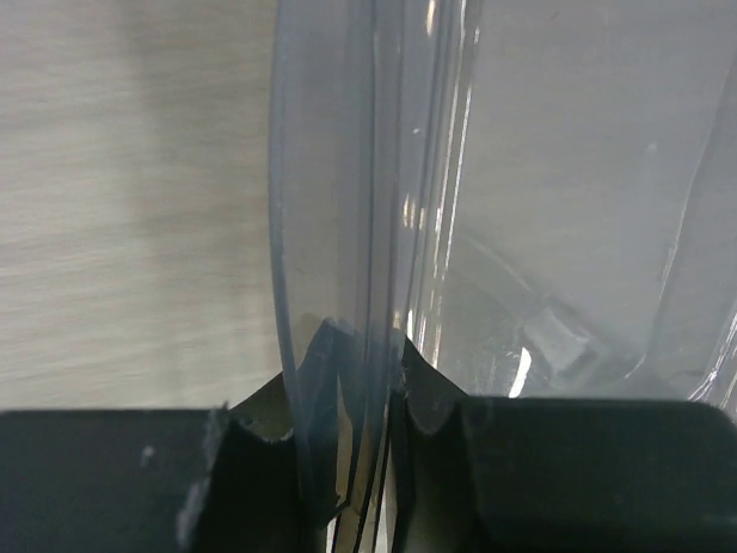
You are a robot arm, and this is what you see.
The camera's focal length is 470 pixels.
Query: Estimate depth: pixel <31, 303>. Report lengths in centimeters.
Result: Pixel <31, 303> has a depth from the camera of 16.7 cm.
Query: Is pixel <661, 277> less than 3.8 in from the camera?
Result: no
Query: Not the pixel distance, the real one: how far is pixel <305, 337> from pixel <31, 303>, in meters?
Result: The vector from pixel <305, 337> to pixel <31, 303> has a length of 0.098 m.
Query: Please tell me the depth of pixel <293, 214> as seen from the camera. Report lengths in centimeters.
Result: The camera is separated from pixel <293, 214> by 17.1 cm.
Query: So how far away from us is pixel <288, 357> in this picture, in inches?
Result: Pixel <288, 357> lies at roughly 7.6 in from the camera.
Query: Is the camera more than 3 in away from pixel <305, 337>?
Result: yes
